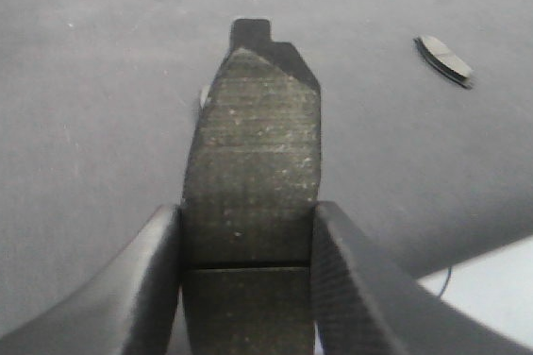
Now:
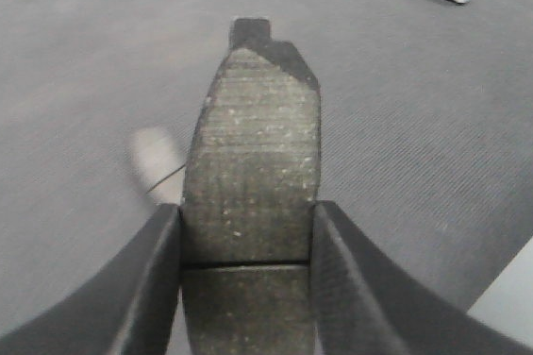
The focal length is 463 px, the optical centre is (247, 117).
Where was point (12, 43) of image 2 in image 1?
[139, 20]
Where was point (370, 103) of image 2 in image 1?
[373, 123]
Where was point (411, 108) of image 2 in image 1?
[402, 135]
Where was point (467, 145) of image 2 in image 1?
[434, 169]
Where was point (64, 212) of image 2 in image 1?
[138, 117]
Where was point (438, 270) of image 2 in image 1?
[382, 230]
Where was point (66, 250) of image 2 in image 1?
[132, 137]
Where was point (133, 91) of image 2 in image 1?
[209, 68]
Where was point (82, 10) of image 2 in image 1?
[192, 16]
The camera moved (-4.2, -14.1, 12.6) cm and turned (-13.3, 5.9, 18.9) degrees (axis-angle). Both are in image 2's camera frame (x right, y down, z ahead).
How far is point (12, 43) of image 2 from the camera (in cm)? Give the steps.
Same point in image 1: (139, 20)
Lens distortion: small
With the camera's turn undone = (139, 20) rotated by (13.3, -5.9, -18.9) degrees = (31, -49)
Disparity in y = -49 − 43 = -92 px
Pixels from centre = -49 − 117 = -166 px
Depth = (focal length × move down − pixels from centre × move ahead) / disparity = (463 × (-14.1) − (-166) × 12.6) / (-92) = (-6528.3 − (-2091.6)) / (-92) = -4436.7 / (-92) = 48.2 cm
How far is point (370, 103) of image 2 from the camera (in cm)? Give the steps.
Same point in image 1: (373, 123)
Lens distortion: small
With the camera's turn undone = (373, 123) rotated by (13.3, -5.9, -18.9) degrees = (304, -18)
Disparity in y = -18 − 103 = -121 px
Pixels from centre = -18 − 117 = -135 px
Depth = (focal length × move down − pixels from centre × move ahead) / disparity = (463 × (-14.1) − (-135) × 12.6) / (-121) = (-6528.3 − (-1701)) / (-121) = -4827.3 / (-121) = 39.9 cm
